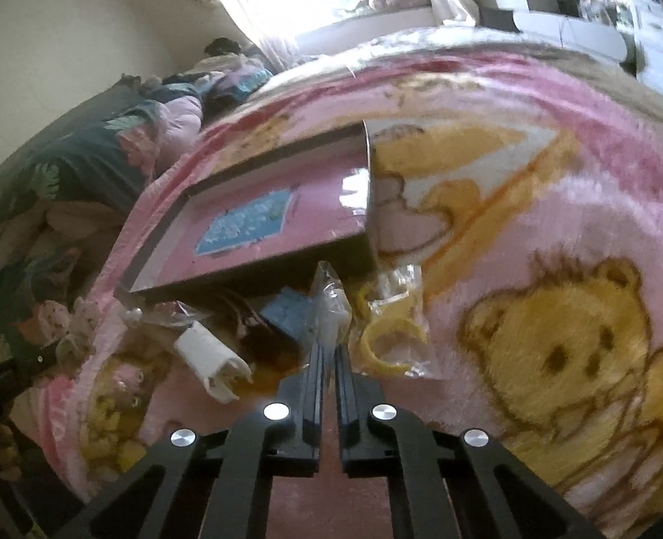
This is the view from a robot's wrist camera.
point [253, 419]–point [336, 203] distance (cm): 24.3
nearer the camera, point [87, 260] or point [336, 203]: point [336, 203]
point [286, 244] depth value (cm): 27.5
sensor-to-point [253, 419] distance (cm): 7.3
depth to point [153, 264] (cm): 34.9
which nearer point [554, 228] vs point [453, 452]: point [453, 452]
